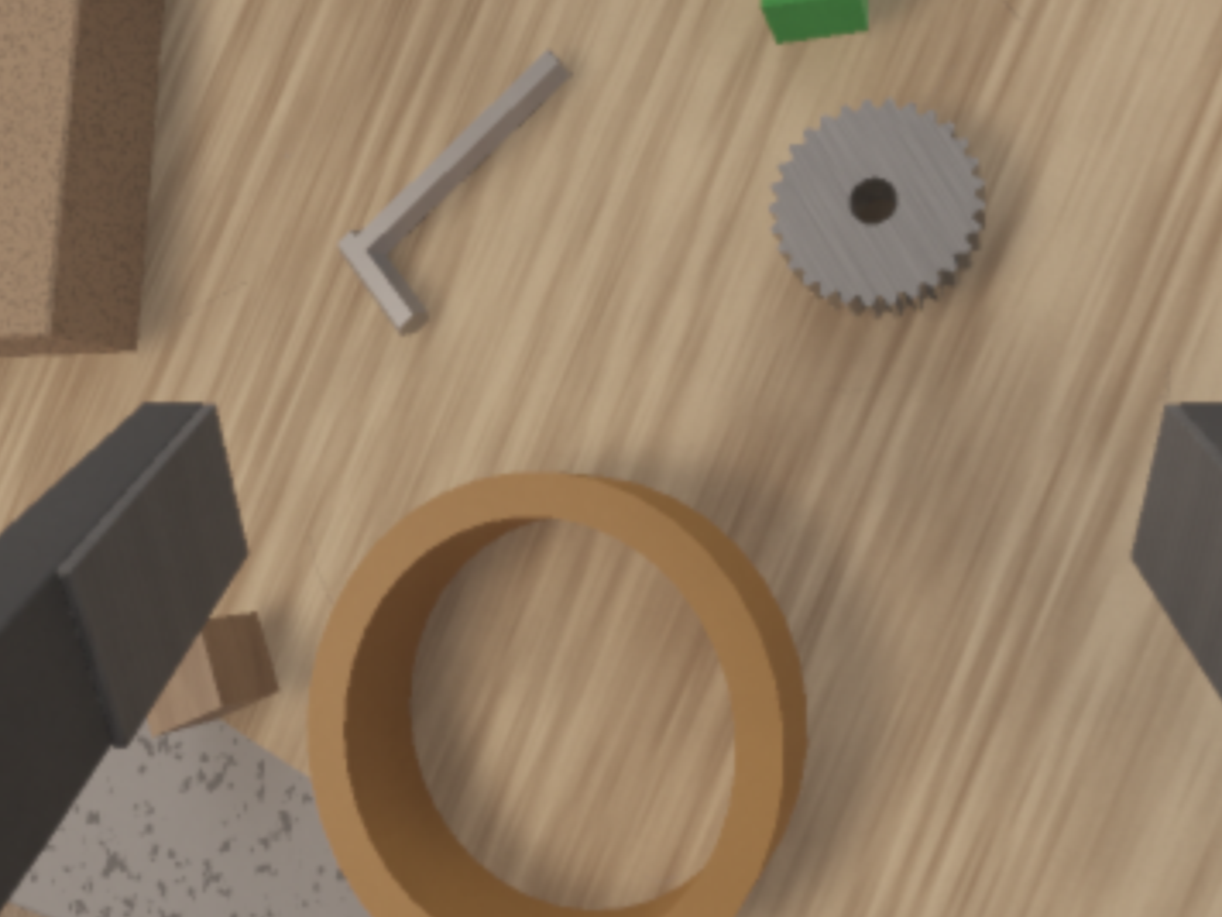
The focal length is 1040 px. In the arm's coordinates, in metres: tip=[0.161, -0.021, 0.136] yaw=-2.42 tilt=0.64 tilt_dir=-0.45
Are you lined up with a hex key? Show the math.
Hex key: pixel (437, 187)
Where the gripper would land if lowered straight down: (801, 491)
Gap right in the picture ≈ -0.078 m
Gap up in the picture ≈ 0.066 m
Picture right, in the arm's axes = (cos(yaw), sin(yaw)) = (cos(-2.42), sin(-2.42)) = (-0.751, -0.661)
Picture up, in the arm's axes = (-sin(yaw), cos(yaw)) = (0.661, -0.751)
Move = gap right * picture right + gap up * picture up = -0.078 * (-0.751, -0.661) + 0.066 * (0.661, -0.751) = (0.102, 0.002) m
New position = tip + move = (0.161, -0.021) + (0.102, 0.002) = (0.263, -0.019) m
Length of the move = sqrt(0.102^2 + 0.002^2) = 0.102 m
Lined up (within 0.02 m)? 0.102 >= 0.02, so no
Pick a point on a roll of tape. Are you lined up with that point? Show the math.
Roll of tape: pixel (403, 815)
Where the gripper would land if lowered straight down: (801, 491)
Gap right in the picture ≈ -0.078 m
Gap up in the picture ≈ -0.063 m
Picture right, in the arm's axes = (cos(yaw), sin(yaw)) = (cos(-2.42), sin(-2.42)) = (-0.751, -0.661)
Picture up, in the arm's axes = (-sin(yaw), cos(yaw)) = (0.661, -0.751)
Move = gap right * picture right + gap up * picture up = -0.078 * (-0.751, -0.661) + (-0.063) * (0.661, -0.751) = (0.017, 0.099) m
New position = tip + move = (0.161, -0.021) + (0.017, 0.099) = (0.178, 0.078) m
Length of the move = sqrt(0.017^2 + 0.099^2) = 0.100 m
Lined up (within 0.02 m)? 0.100 >= 0.02, so no
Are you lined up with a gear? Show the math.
Gear: pixel (863, 176)
Where the gripper would land if lowered straight down: (801, 491)
Gap right in the picture ≈ 0.015 m
Gap up in the picture ≈ 0.056 m
Picture right, in the arm's axes = (cos(yaw), sin(yaw)) = (cos(-2.42), sin(-2.42)) = (-0.751, -0.661)
Picture up, in the arm's axes = (-sin(yaw), cos(yaw)) = (0.661, -0.751)
Move = gap right * picture right + gap up * picture up = 0.015 * (-0.751, -0.661) + 0.056 * (0.661, -0.751) = (0.026, -0.052) m
New position = tip + move = (0.161, -0.021) + (0.026, -0.052) = (0.187, -0.073) m
Length of the move = sqrt(0.026^2 + (-0.052)^2) = 0.058 m
Lined up (within 0.02 m)? 0.058 >= 0.02, so no
